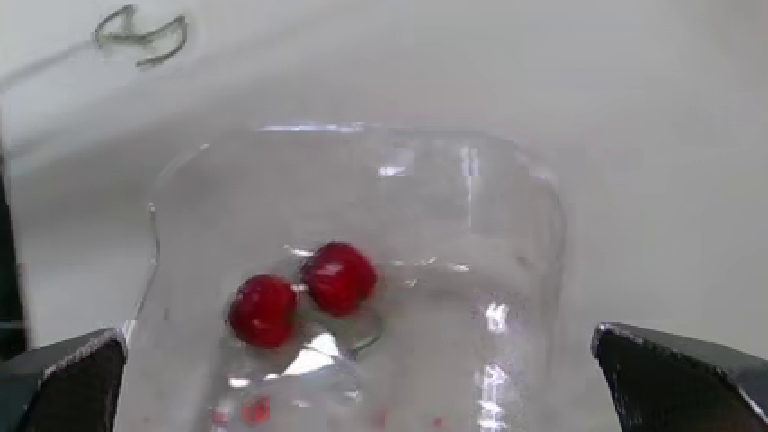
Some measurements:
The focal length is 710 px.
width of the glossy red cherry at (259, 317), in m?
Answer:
0.027 m
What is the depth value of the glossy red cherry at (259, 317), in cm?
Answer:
29.2 cm
